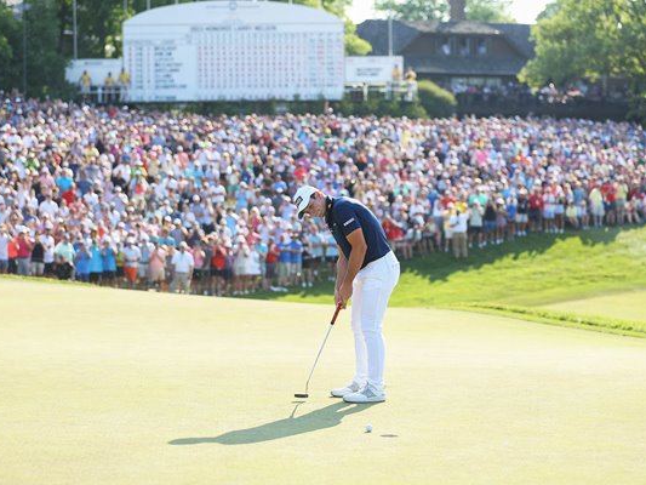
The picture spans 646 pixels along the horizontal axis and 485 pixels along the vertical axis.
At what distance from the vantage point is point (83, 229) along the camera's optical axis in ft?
102

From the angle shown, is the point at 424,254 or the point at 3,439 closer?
the point at 3,439

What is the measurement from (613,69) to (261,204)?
30.8 metres

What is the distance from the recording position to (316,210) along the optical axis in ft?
38.4

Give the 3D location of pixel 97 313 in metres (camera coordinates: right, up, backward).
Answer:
(-3.22, -1.01, -18.99)

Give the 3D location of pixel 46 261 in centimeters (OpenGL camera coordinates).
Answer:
(-619, -42, -2976)

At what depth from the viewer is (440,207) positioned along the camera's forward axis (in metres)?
38.6

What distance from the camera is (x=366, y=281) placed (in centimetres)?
1182

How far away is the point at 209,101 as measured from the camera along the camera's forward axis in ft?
166

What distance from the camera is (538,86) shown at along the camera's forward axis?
68.2m

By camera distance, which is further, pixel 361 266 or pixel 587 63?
pixel 587 63

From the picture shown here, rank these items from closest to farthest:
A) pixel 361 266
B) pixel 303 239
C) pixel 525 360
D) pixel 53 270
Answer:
pixel 361 266 < pixel 525 360 < pixel 53 270 < pixel 303 239

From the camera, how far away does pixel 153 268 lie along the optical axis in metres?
31.2

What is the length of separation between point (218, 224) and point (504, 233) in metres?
10.1

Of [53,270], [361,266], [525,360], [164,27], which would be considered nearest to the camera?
[361,266]

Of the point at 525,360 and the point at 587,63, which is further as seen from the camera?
the point at 587,63

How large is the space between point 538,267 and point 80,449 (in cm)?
3046

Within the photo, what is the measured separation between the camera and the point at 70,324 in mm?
17425

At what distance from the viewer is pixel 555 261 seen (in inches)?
1545

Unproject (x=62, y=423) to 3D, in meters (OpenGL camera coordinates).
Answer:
(-1.97, -1.37, -10.05)

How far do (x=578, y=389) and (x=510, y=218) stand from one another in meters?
28.8

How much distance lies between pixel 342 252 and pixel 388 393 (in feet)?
4.35

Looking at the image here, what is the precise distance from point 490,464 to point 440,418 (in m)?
1.69
